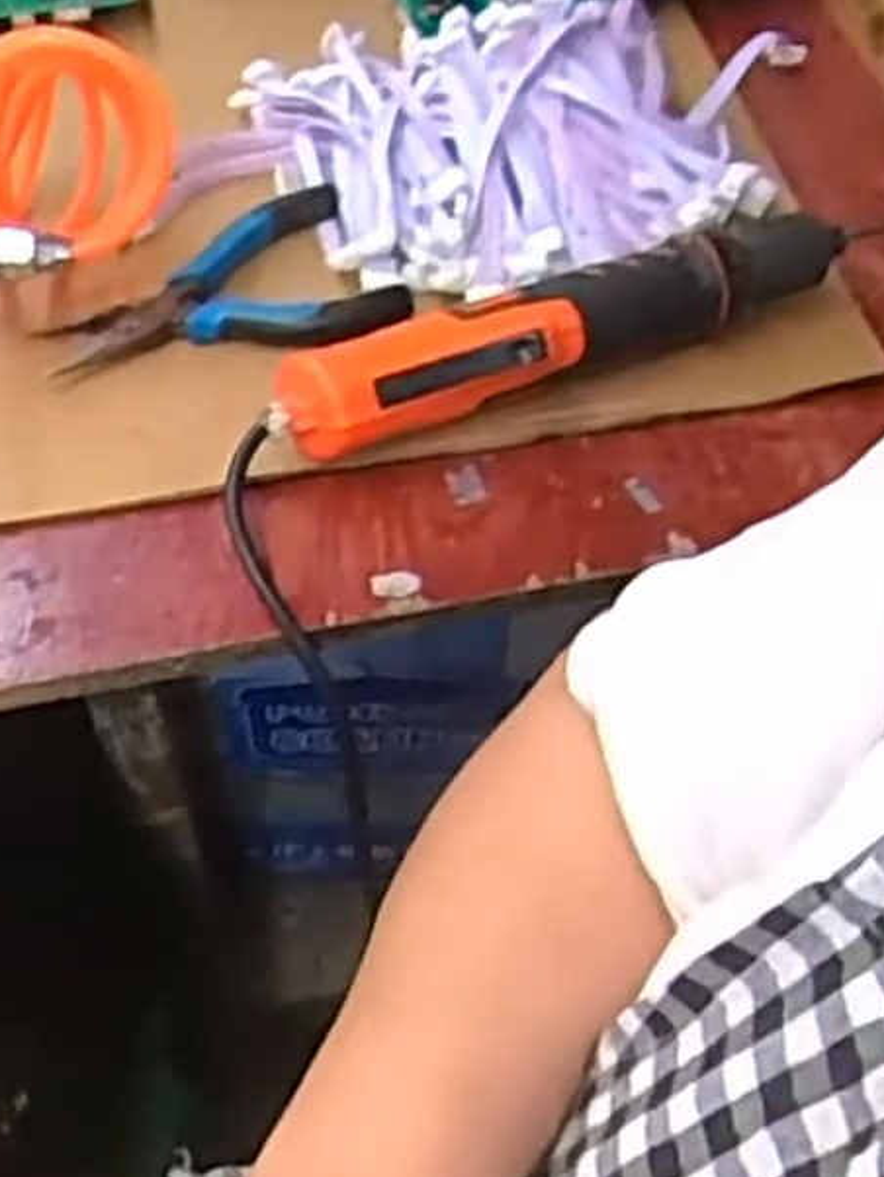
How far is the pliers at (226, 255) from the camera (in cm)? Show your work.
Edges: (63, 377), (404, 285)
Physical size parallel to the image plane ≈ 14.9 cm
Size in the image = √((404 − 63)² + (377 − 285)²) = 353 px
Focal length ≈ 1510 px
Depth = focal length × physical size ÷ size in the image = 1510 × 14.9 ÷ 353 = 63.7 cm
